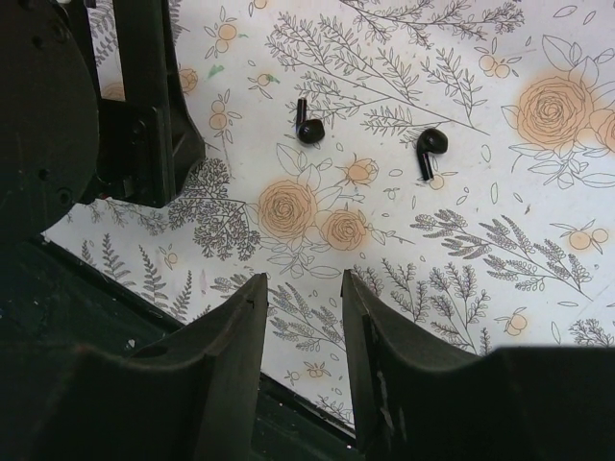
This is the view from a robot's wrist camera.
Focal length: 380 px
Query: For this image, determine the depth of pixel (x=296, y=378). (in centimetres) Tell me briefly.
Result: Pixel (x=296, y=378) sits 25.8 centimetres from the camera.
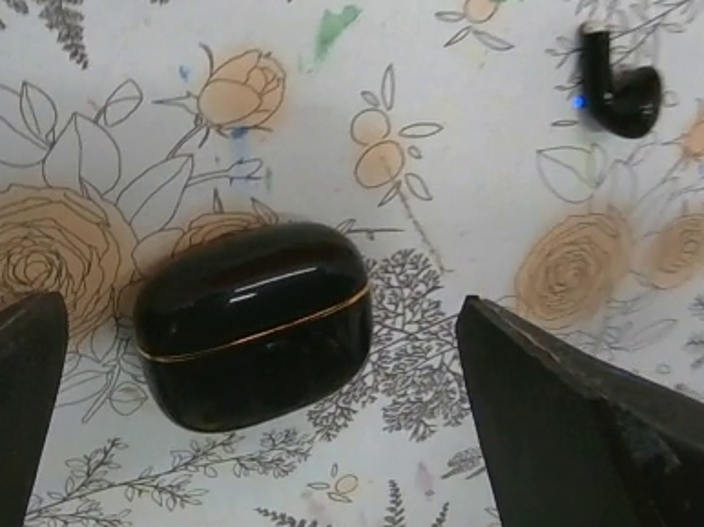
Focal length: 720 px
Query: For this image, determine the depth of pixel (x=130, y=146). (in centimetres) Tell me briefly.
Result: Pixel (x=130, y=146) sits 14.1 centimetres from the camera.
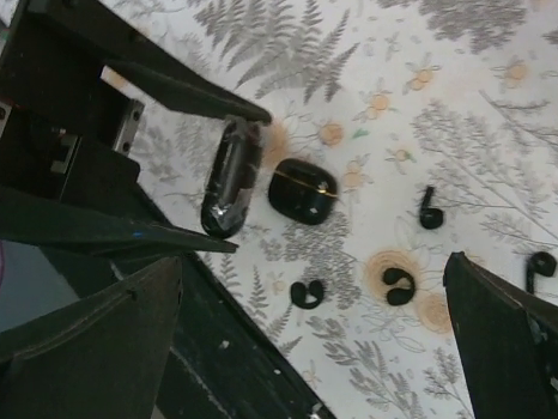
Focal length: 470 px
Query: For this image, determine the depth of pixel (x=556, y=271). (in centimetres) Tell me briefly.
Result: Pixel (x=556, y=271) sits 28.5 centimetres from the camera.
